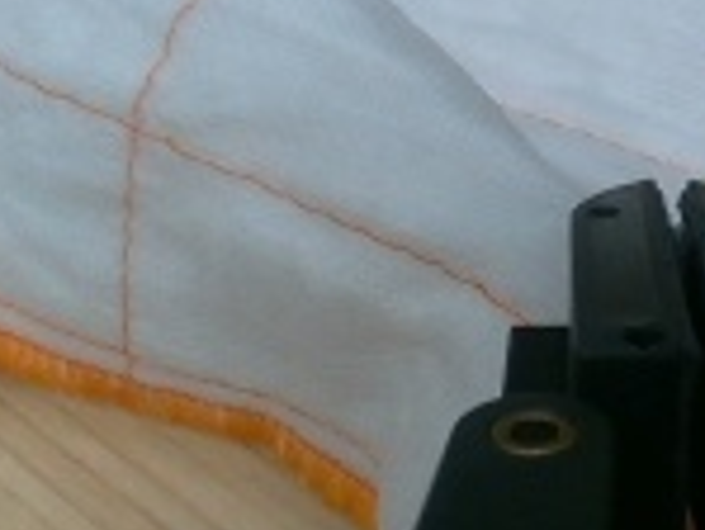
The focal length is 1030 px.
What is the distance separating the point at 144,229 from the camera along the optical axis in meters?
0.133

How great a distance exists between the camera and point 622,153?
0.165m

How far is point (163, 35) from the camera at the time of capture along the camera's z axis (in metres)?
0.130

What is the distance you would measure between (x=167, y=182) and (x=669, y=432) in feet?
0.242

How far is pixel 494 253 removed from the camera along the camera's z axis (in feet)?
0.402

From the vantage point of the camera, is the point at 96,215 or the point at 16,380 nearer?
the point at 96,215

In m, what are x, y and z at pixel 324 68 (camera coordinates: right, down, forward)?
(-0.003, -0.024, 0.130)

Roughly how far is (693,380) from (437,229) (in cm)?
5.3

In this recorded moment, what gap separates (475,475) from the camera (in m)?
0.067

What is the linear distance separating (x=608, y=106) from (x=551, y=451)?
0.111 meters

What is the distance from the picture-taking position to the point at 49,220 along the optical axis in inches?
5.44

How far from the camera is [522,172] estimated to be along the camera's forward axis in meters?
0.129

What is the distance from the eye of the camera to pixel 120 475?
15.4cm

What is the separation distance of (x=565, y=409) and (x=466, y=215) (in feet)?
0.176

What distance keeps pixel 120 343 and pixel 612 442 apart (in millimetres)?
87

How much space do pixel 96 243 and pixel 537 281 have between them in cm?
5.5

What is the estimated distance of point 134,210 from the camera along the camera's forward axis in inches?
5.21

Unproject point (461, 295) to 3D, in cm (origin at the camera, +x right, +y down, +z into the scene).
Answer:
(1.3, 0.4, 12.1)

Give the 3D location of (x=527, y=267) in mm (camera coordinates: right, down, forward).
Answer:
(21, 0, 122)
